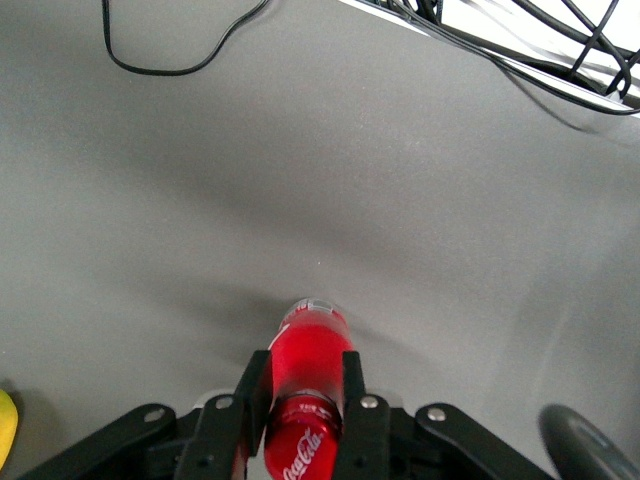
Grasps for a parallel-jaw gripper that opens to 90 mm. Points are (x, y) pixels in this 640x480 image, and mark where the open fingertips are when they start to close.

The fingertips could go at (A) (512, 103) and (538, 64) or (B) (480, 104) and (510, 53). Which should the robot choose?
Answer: A

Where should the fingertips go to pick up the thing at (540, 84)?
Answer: [[546, 120], [563, 79]]

